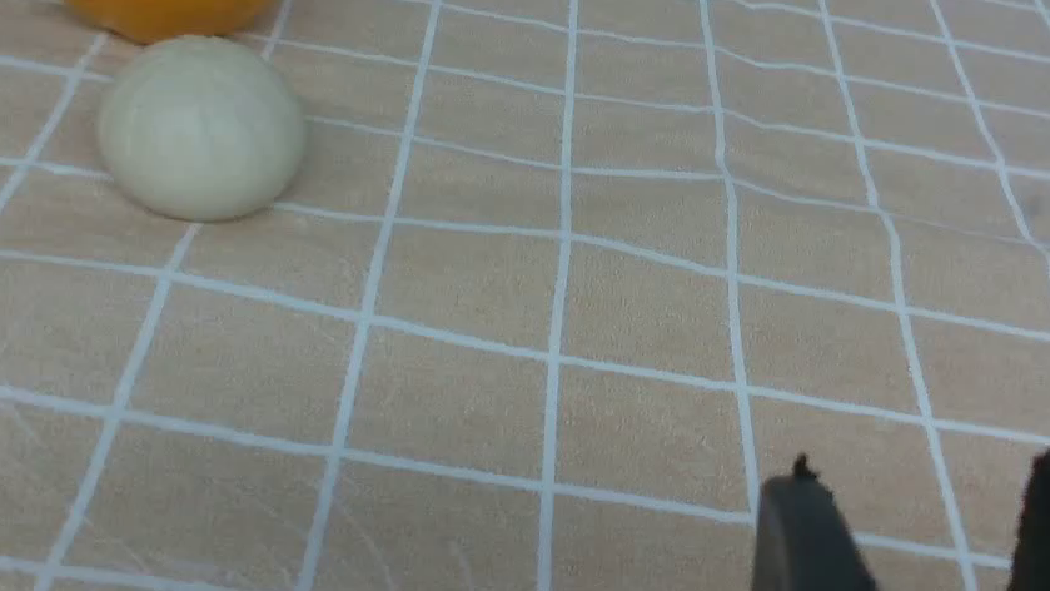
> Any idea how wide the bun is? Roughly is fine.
approx. 0.05 m
